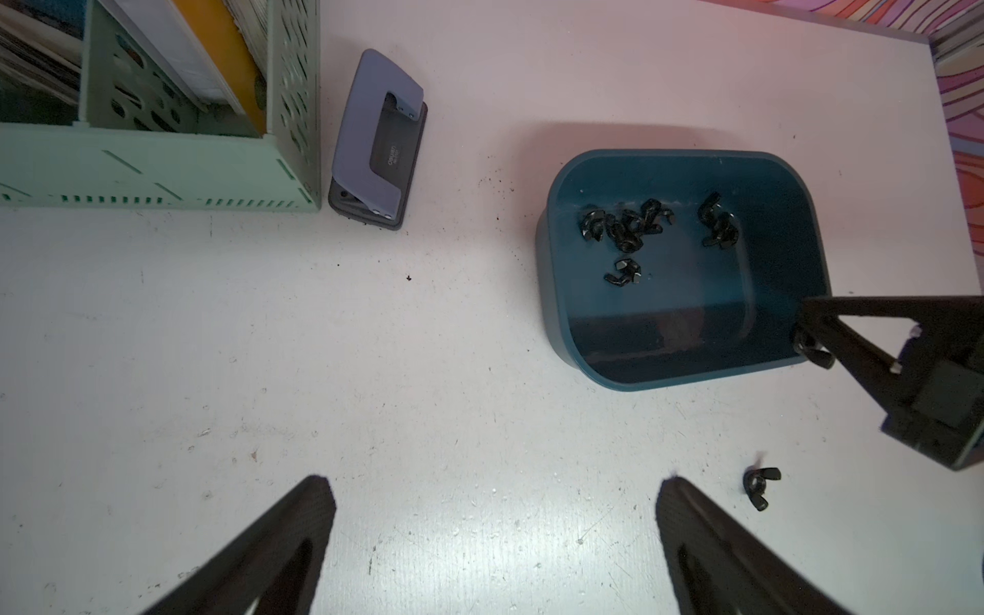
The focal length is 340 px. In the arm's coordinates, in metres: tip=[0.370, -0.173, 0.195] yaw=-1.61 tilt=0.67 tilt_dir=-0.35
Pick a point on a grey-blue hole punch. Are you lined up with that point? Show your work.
Grey-blue hole punch: pixel (378, 186)
Going straight down, the gripper lands at: (439, 411)
Gap right in the image ≈ -0.049 m
Gap up in the image ≈ 0.150 m
Image right, in the arm's axes = (cos(yaw), sin(yaw)) = (cos(-1.61), sin(-1.61)) = (-0.039, -0.999)
Image up, in the arm's axes = (-sin(yaw), cos(yaw)) = (0.999, -0.039)
Move = gap right × image right + gap up × image up = -0.049 × (-0.039, -0.999) + 0.150 × (0.999, -0.039) = (0.152, 0.043) m
Goal = tip + move = (0.370, -0.173) + (0.152, 0.043) = (0.522, -0.130) m
Length of the move = √(0.152² + 0.043²) = 0.158 m
Lined up (within 0.02 m)? 0.158 ≥ 0.02, so no
